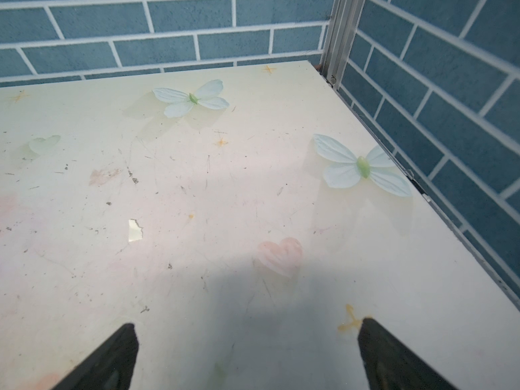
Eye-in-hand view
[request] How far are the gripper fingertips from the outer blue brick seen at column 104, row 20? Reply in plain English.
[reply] About 41 cm from the outer blue brick seen at column 104, row 20.
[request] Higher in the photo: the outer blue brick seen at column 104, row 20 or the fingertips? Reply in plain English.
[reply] The outer blue brick seen at column 104, row 20 is higher in the photo.
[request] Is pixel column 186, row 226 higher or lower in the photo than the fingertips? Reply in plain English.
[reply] Pixel column 186, row 226 is higher in the photo.
